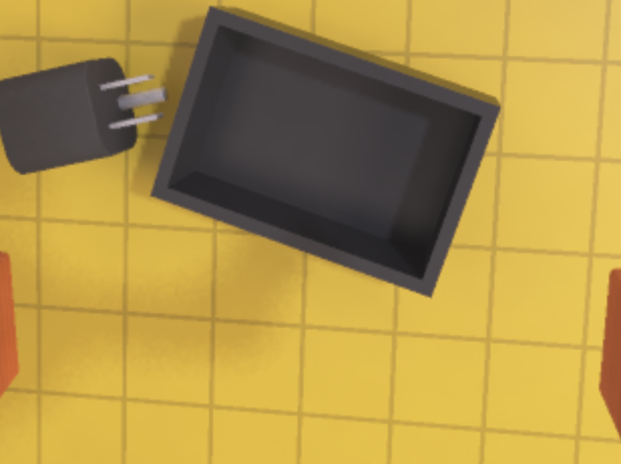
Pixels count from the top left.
### Say the depth of pixel (x=224, y=278).
A: 16cm
B: 33cm
B

### Say the depth of pixel (x=306, y=368).
A: 34cm
B: 5cm
C: 18cm
D: 10cm
A

### Say the depth of the charger located at (x=69, y=115).
A: 29cm
B: 65cm
C: 44cm
A

### Say the depth of the tray located at (x=324, y=147).
A: 31cm
B: 69cm
A

